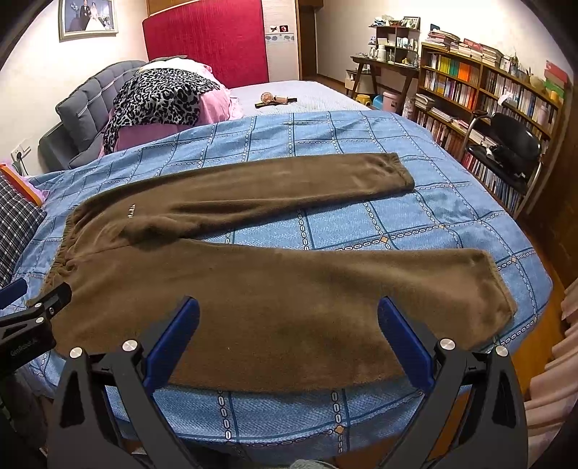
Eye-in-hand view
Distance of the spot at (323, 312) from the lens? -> about 24.8 cm
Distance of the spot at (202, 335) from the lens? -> about 24.1 cm
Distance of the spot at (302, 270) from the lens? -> about 29.2 cm
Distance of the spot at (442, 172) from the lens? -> about 46.0 cm
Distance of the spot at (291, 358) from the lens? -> about 21.9 cm
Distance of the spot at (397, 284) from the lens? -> about 25.1 cm
